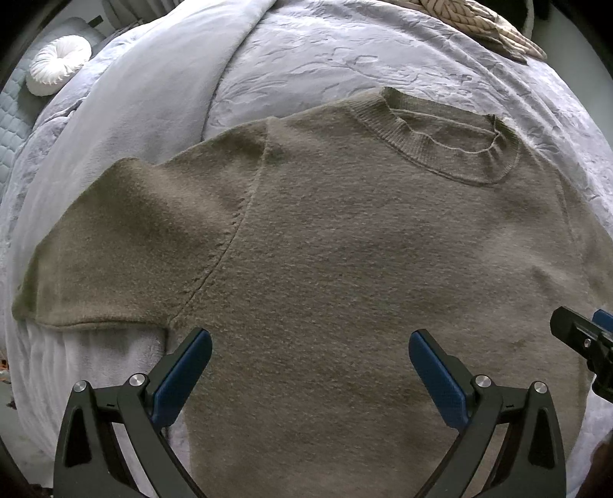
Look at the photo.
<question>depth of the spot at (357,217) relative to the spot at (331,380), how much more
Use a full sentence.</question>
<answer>The difference in camera distance, the spot at (357,217) minus the spot at (331,380), is 2.9 cm.</answer>
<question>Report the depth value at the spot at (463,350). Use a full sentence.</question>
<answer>The scene depth at the spot at (463,350) is 16.4 cm.</answer>
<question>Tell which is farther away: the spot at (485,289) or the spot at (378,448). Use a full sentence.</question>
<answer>Seen from the camera, of the spot at (485,289) and the spot at (378,448) the further one is the spot at (485,289).</answer>
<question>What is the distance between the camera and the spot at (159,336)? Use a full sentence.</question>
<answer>Along the camera's viewing axis, the spot at (159,336) is 19.2 cm out.</answer>
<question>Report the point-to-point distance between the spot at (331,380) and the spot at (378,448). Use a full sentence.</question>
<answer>In the real scene, the spot at (331,380) and the spot at (378,448) are separated by 8.3 cm, point to point.</answer>
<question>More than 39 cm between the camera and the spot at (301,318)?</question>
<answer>No.</answer>
